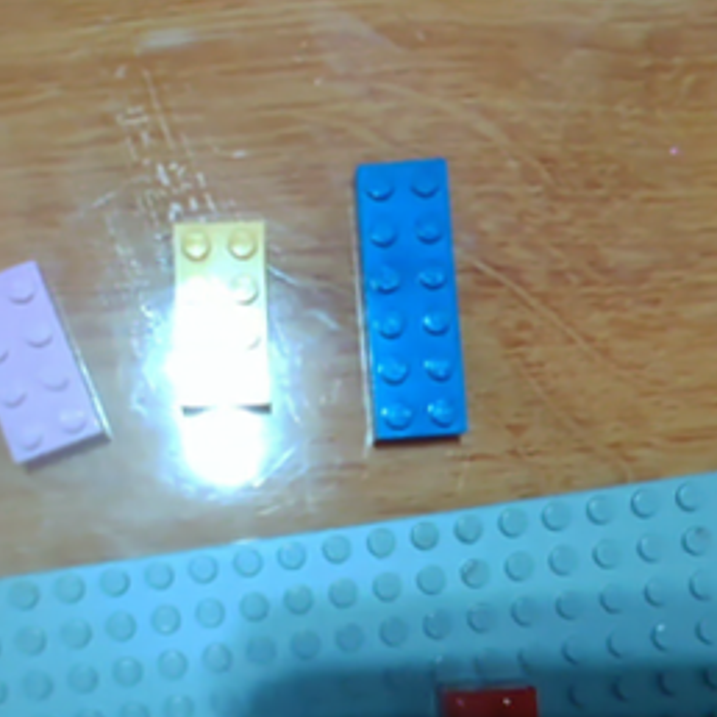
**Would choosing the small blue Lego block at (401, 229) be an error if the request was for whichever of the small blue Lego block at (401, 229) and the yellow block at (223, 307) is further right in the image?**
no

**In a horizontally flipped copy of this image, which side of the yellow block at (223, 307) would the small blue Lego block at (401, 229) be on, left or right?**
left

